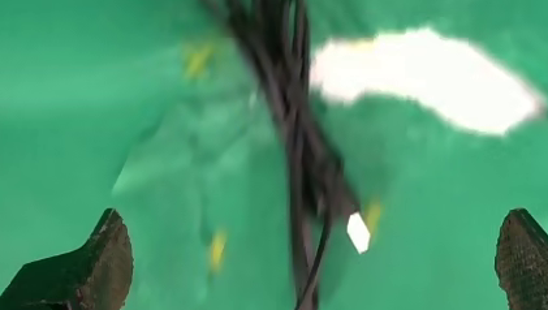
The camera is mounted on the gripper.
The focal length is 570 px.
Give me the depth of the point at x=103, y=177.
Estimated at 0.211 m.

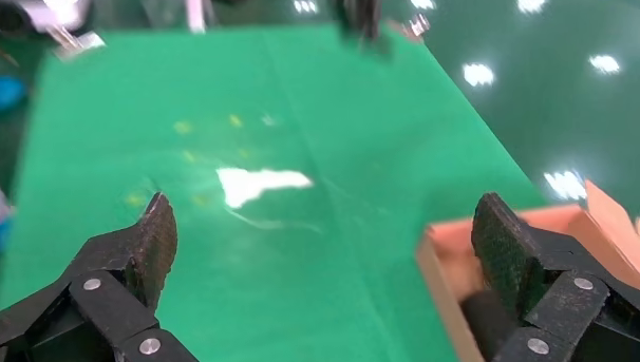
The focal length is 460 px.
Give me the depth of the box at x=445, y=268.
Estimated at 0.472 m.

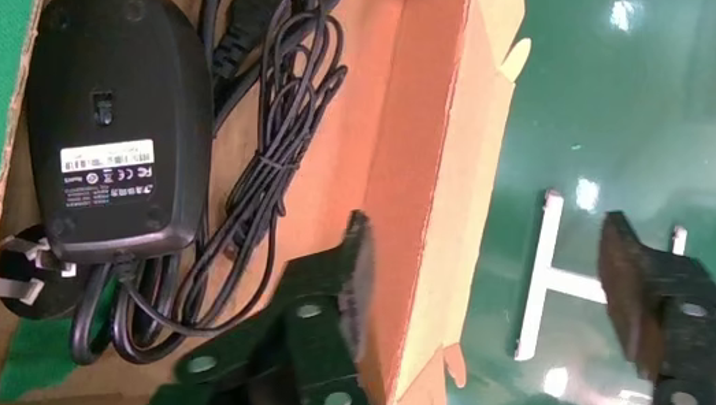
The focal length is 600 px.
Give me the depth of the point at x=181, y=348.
Estimated at 0.288 m.

